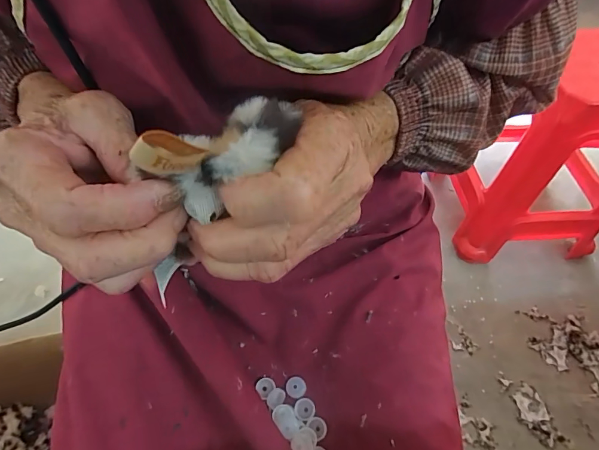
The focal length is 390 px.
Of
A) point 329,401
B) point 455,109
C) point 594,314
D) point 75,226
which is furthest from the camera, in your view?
point 594,314

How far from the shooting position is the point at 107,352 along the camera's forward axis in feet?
0.955

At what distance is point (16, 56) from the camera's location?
0.250m

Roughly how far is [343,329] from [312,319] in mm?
28

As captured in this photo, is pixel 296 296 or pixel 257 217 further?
pixel 296 296

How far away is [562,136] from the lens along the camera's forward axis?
2.659ft

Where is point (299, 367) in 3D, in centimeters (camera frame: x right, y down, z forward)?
(0.0, 12.3, 33.3)

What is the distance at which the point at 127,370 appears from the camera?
11.31 inches

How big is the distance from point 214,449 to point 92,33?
270 millimetres

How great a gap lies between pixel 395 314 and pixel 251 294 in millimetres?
124

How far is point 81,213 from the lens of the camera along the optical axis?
14.2 centimetres

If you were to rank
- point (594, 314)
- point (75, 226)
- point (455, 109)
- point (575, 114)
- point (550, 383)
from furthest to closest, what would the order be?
point (594, 314)
point (550, 383)
point (575, 114)
point (455, 109)
point (75, 226)

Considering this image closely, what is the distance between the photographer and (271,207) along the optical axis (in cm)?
14.0

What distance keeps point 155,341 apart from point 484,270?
39.46 inches

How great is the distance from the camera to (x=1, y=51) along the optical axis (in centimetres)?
24.6

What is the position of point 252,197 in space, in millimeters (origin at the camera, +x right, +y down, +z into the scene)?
(-17, -10, 143)

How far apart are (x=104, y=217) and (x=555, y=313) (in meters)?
1.154

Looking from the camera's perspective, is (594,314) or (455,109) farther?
(594,314)

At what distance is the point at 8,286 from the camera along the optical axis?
3.235 feet

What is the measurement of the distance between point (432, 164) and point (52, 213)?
252mm

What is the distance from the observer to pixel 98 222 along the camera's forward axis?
0.146 meters

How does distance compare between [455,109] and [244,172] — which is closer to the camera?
[244,172]

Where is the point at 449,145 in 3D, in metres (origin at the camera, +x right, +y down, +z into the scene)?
(0.106, -0.056, 0.273)
